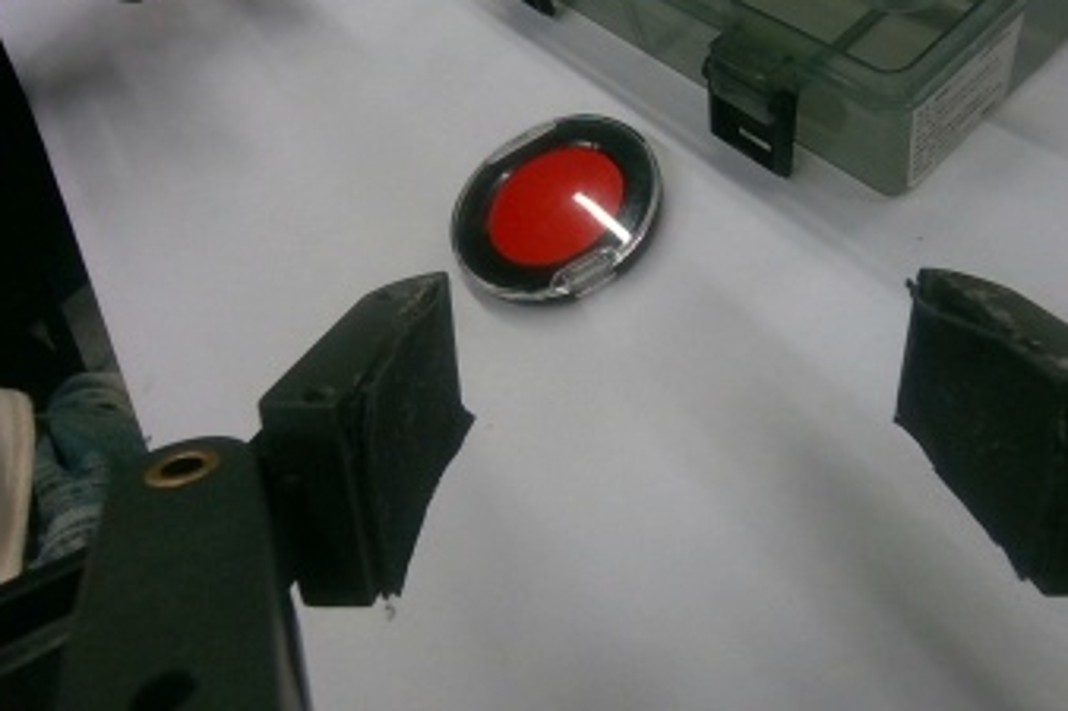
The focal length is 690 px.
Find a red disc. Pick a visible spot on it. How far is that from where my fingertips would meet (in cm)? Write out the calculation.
Where the fingertips would meet: pixel (685, 371), depth ≈ 11.2 cm
Red disc: pixel (560, 197), depth ≈ 19.2 cm
Ahead = object depth - fingertip depth = 19.2 - 11.2 = 8.0 cm
Right of the fingertips ≈ -2.8 cm
Down from the fingertips ≈ -4.4 cm
Straight-line distance = sqrt(ahead^2 + right^2 + down^2) = sqrt(8.0^2 + (-2.8)^2 + (-4.4)^2) = 9.5 cm
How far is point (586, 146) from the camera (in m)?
0.198
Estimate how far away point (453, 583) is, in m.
0.154
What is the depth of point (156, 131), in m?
0.295
